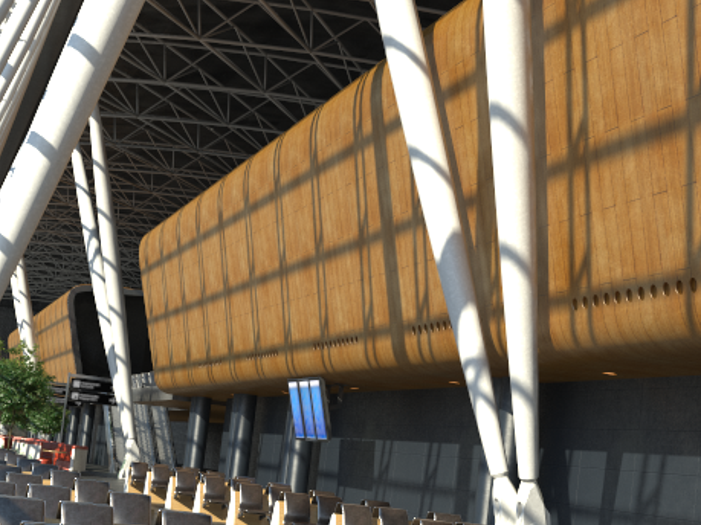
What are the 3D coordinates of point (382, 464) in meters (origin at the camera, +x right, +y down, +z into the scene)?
(0.67, 4.23, 27.99)

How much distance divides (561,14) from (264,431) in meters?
23.3

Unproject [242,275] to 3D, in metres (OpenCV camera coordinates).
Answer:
(-2.53, 0.34, 32.34)

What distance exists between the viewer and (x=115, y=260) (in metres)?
47.5

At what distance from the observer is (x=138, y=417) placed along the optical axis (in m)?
59.5

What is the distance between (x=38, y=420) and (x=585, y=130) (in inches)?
1741

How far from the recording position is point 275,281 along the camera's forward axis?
2956cm

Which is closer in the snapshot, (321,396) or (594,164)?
(594,164)

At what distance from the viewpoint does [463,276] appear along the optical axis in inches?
740

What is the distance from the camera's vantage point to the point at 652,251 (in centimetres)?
1466

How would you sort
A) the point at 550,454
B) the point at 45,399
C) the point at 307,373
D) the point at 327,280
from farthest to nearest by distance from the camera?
the point at 45,399 > the point at 307,373 > the point at 327,280 > the point at 550,454

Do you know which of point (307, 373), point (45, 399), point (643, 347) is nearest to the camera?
point (643, 347)

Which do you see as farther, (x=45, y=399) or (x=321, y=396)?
(x=45, y=399)

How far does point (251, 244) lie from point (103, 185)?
1723 centimetres

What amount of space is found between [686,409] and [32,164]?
854 cm

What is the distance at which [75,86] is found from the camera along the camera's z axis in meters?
15.1

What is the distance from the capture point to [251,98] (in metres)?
64.4

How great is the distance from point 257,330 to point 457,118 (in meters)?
13.1

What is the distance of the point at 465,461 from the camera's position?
23837mm

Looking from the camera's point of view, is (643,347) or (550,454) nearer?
(643,347)

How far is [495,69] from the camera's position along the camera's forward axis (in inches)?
652

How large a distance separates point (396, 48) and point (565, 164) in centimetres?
421

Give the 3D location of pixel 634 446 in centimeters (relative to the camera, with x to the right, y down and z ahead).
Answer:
(392, 253, 1822)
